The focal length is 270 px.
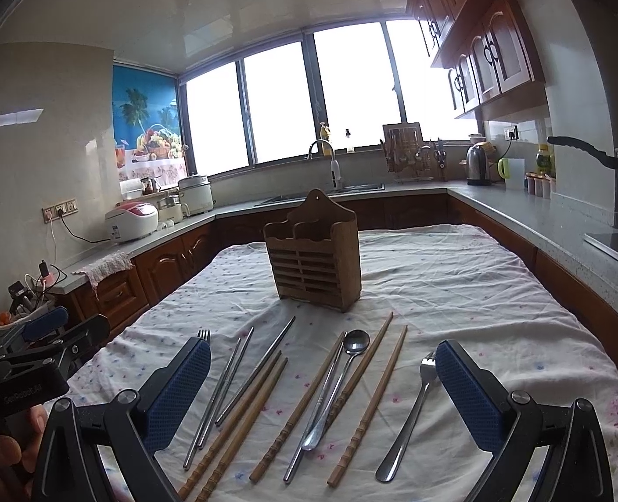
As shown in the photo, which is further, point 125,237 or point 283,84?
point 283,84

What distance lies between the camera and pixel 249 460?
0.183 m

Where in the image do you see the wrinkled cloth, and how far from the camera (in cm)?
[468, 293], 38.1 cm

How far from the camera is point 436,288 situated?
16.60 inches

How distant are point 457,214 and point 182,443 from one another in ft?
4.297

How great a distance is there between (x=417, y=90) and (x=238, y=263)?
1976 millimetres

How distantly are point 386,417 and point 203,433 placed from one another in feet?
0.601

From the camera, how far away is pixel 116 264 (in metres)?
0.942

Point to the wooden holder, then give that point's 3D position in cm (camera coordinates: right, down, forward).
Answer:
[315,259], at (1.0, 1.2, 41.3)

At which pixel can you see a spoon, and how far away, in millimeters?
[338,388], 258 millimeters

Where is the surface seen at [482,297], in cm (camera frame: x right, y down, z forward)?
(27.3, 7.1, 36.0)

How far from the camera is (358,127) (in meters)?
1.985

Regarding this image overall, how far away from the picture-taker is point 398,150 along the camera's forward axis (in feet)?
5.358

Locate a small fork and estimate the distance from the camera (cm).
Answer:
(408, 425), 19.2 cm

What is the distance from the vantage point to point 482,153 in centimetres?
118.1

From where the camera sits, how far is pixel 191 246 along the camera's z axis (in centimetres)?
146.9

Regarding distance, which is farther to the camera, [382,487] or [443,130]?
[443,130]

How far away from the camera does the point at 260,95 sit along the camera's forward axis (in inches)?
82.90

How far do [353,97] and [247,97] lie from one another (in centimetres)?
94.7

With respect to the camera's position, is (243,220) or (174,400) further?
(243,220)

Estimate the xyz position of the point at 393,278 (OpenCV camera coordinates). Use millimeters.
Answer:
(158, 52, 490)
